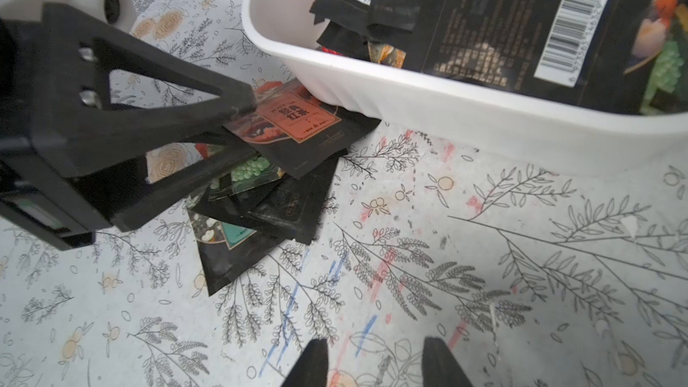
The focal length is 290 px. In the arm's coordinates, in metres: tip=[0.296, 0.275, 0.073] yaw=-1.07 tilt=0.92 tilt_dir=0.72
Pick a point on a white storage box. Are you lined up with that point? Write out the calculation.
White storage box: pixel (456, 112)
Spot straight below the gripper: (408, 346)
Offset right in the picture ≈ 0.035 m
Offset up in the picture ≈ 0.089 m
Picture right, in the arm's axes = (cos(yaw), sin(yaw)) = (cos(-1.07), sin(-1.07)) = (0.480, -0.877)
Picture up, in the arm's axes = (-sin(yaw), cos(yaw)) = (0.877, 0.480)
Move = offset right * picture right + offset up * picture up = 0.035 * (0.480, -0.877) + 0.089 * (0.877, 0.480) = (0.095, 0.012) m
Target = tip + move = (0.296, 0.275) + (0.095, 0.012) = (0.391, 0.287) m
Distance to move = sqrt(0.095^2 + 0.012^2) = 0.096 m
Lined up (within 0.02 m)? 0.096 >= 0.02, so no
